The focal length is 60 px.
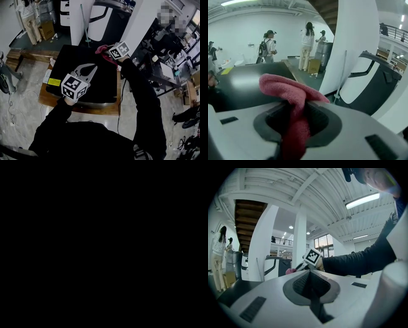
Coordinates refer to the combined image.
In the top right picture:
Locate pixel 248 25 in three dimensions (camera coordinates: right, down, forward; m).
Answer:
(-2.512, -2.272, 1.387)

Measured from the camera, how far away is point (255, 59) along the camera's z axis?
2.431 meters

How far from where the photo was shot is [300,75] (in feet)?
6.795

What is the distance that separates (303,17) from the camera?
238.4 centimetres

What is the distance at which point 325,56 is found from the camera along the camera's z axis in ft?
7.096

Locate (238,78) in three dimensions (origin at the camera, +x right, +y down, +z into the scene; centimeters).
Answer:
(-32.1, 0.7, 19.7)

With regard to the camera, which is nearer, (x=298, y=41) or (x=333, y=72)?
(x=333, y=72)

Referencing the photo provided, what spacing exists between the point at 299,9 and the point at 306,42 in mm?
1655

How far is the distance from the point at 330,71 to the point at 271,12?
3.313 metres

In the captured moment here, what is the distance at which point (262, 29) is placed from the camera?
5.996ft

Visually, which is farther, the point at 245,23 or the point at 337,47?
the point at 245,23

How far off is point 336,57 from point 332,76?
348 millimetres

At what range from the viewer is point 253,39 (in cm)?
186.5

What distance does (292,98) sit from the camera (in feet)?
0.300

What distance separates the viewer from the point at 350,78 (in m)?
1.022

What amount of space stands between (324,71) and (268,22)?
10.565ft

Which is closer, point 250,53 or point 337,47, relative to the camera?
point 337,47

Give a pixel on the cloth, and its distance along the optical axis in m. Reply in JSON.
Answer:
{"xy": [290, 92], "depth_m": 0.093}
